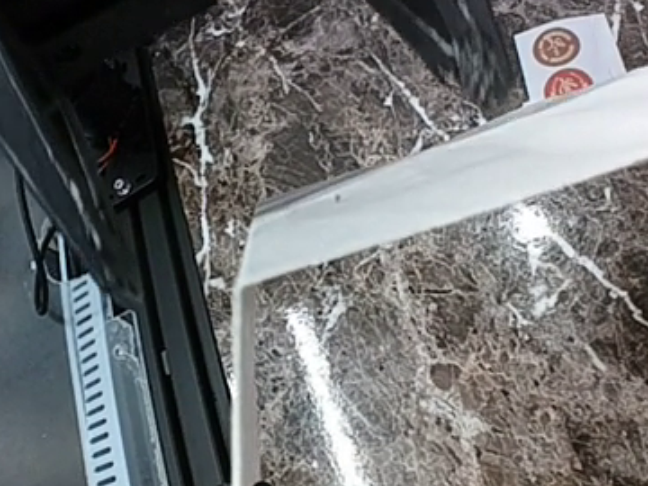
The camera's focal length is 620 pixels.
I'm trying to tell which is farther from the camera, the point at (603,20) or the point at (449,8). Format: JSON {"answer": "point at (603,20)"}
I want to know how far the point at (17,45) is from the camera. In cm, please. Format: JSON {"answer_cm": 12.0}
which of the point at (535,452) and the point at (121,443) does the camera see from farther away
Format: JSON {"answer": "point at (121,443)"}
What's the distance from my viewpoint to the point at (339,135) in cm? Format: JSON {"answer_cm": 42.5}
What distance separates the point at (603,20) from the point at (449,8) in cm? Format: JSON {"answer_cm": 32.2}
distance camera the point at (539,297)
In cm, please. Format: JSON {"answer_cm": 32.5}
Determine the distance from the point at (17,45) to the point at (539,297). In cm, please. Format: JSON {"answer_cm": 28.6}
